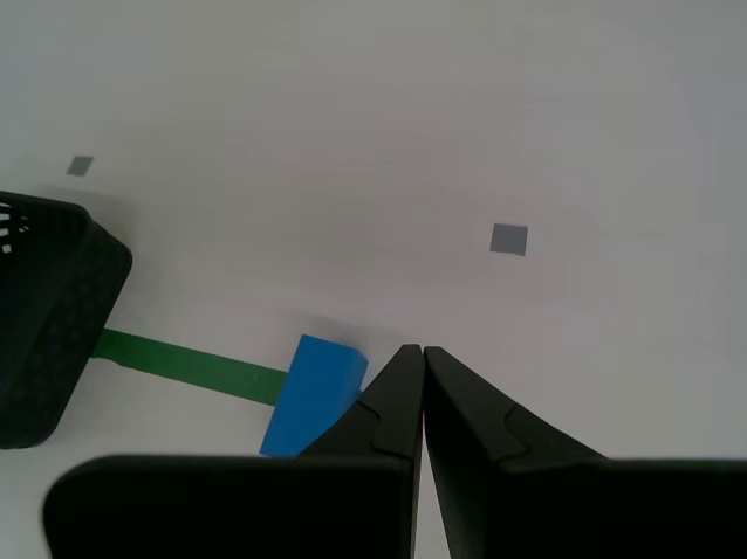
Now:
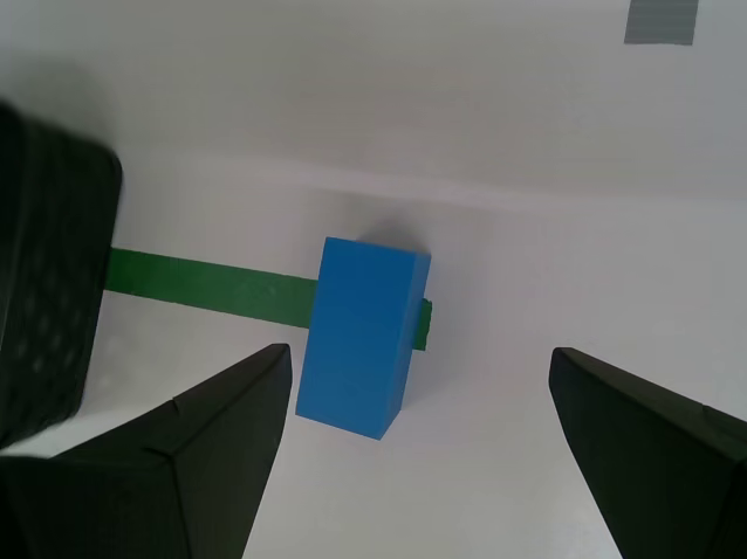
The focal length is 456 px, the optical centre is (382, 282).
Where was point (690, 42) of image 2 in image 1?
[523, 255]
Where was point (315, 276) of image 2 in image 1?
[286, 369]
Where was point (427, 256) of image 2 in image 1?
[366, 361]
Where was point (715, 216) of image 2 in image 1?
[541, 351]
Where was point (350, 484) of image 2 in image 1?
hidden
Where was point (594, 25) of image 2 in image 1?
[474, 239]
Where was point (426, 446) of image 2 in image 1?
hidden
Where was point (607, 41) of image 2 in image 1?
[481, 248]
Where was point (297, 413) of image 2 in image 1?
[261, 453]
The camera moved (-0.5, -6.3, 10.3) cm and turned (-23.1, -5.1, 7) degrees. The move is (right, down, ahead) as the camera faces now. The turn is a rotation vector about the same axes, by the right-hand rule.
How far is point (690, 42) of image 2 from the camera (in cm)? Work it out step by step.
Same point in image 1: (523, 255)
Lens distortion: small
Without the rotation = (523, 255) rotated by (23.1, 5.1, -7) degrees = (573, 26)
Shift in x = 573 - 690 = -117 px
Pixels from centre = 573 - 382 = 191 px
Depth = (focal length × move right - pixels from centre × move ahead) / shift = (456 × (-0.5) - 191 × 10.3) / (-117) = (-228 - 1967.3) / (-117) = -2195.3 / (-117) = 18.8 cm
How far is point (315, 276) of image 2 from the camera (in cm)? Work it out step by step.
Same point in image 1: (286, 369)
Lens distortion: small
Without the rotation = (286, 369) rotated by (23.1, 5.1, -7) degrees = (328, 192)
Shift in y = 192 - 276 = -84 px
Pixels from centre = 192 - 282 = -90 px
Depth = (focal length × move down - pixels from centre × move ahead) / shift = (456 × (-6.3) - (-90) × 10.3) / (-84) = (-2872.8 - (-927)) / (-84) = -1945.8 / (-84) = 23.2 cm
